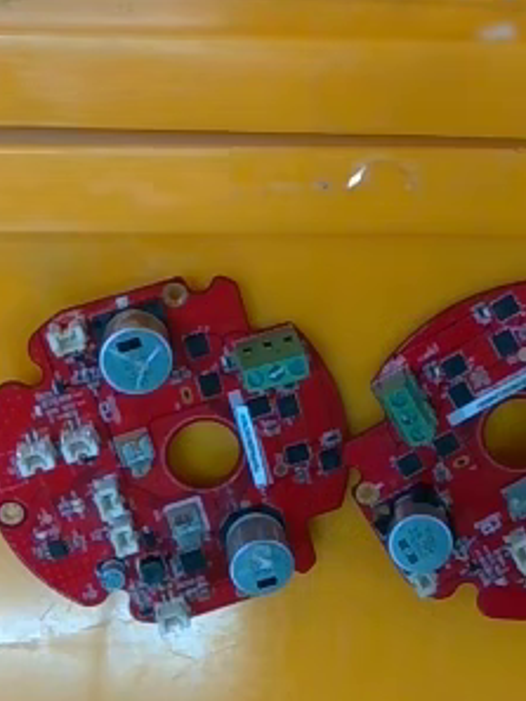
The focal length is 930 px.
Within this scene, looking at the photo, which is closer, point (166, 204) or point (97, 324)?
point (166, 204)

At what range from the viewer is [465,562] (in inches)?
9.54

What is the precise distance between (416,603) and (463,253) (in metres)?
0.10

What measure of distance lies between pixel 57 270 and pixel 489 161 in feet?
0.38

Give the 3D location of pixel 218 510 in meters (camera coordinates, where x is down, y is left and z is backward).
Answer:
(0.042, 0.011, -0.242)

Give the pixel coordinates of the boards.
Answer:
[168, 449]

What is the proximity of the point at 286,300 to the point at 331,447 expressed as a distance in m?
0.04

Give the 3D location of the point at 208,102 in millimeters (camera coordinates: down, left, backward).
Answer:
(-40, 9, -150)

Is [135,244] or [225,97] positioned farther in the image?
[135,244]

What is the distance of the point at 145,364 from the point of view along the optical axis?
210 millimetres

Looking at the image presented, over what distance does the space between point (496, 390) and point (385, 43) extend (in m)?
0.11

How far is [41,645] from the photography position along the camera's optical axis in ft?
0.89

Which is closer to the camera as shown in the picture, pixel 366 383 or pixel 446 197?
pixel 446 197

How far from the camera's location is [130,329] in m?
0.21

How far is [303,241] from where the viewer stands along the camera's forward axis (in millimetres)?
224

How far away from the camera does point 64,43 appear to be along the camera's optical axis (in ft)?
0.48

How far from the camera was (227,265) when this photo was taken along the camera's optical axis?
8.91 inches

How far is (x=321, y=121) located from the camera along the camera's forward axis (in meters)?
0.15
